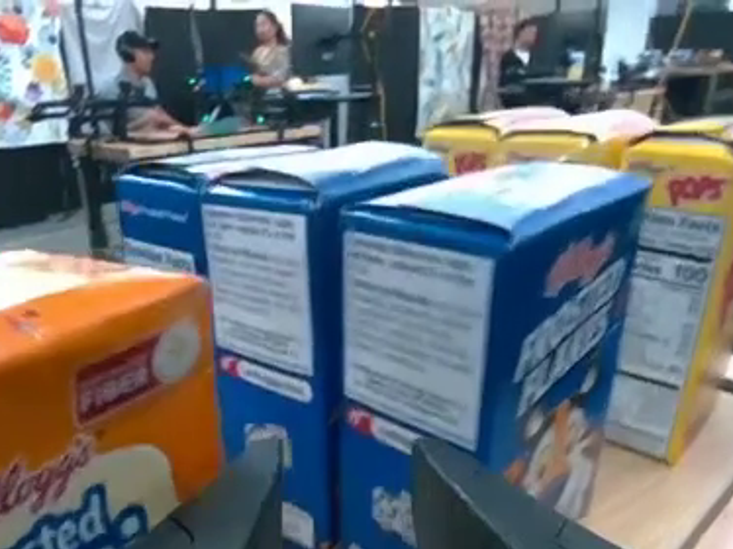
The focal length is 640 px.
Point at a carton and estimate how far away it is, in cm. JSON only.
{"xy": [712, 159], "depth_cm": 20.5}
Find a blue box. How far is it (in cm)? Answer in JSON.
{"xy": [273, 204], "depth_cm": 15.0}
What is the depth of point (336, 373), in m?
0.156
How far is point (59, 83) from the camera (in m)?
4.297
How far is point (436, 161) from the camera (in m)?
0.190
